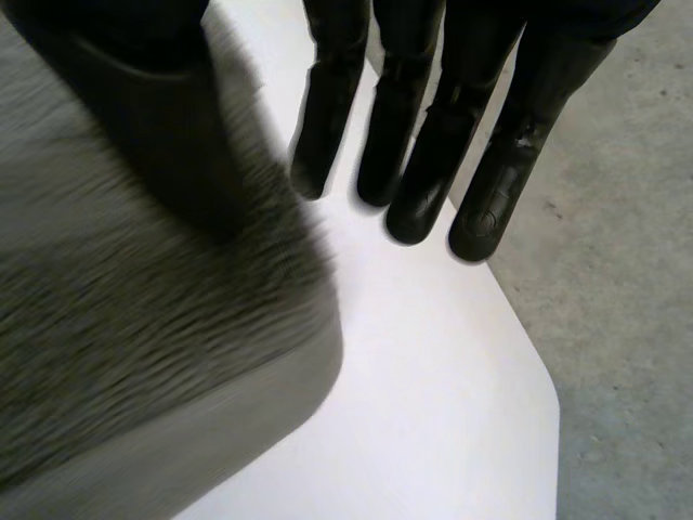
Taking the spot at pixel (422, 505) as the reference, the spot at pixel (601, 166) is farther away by 26.3 cm.
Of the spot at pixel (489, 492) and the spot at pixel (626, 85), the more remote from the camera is the spot at pixel (626, 85).
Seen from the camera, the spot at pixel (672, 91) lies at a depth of 46.0 cm.
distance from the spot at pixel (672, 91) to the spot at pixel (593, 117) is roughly 7.6 cm
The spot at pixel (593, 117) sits 49.8 cm from the camera.
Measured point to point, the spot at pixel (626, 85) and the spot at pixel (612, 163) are 8.6 cm apart.
